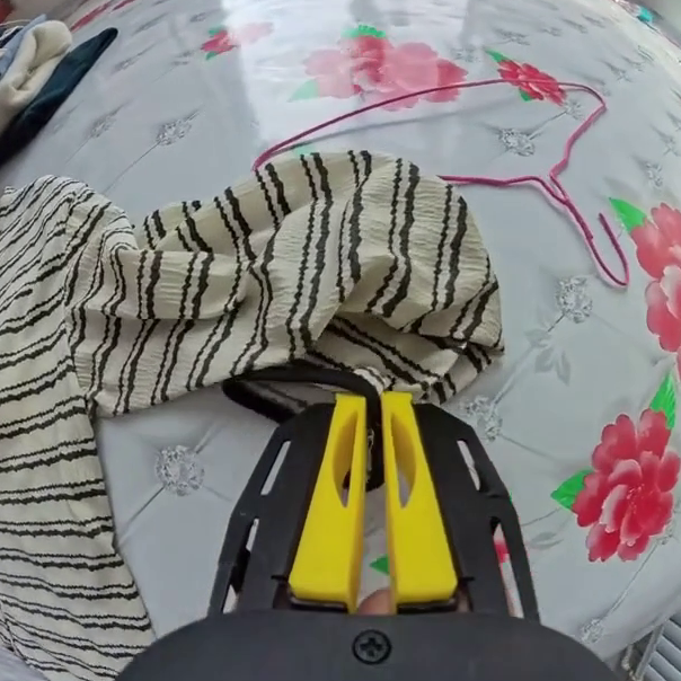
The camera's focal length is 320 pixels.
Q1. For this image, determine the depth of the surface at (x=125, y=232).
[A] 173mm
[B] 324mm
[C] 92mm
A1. [A] 173mm

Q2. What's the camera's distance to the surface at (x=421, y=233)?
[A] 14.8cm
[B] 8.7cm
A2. [A] 14.8cm

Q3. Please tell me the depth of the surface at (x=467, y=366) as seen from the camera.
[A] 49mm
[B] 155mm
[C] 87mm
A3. [B] 155mm

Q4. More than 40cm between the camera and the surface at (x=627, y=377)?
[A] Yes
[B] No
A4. [B] No

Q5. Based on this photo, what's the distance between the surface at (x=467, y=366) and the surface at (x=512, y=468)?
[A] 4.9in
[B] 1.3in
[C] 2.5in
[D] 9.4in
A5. [C] 2.5in

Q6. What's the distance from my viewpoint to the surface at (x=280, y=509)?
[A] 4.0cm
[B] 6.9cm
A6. [B] 6.9cm

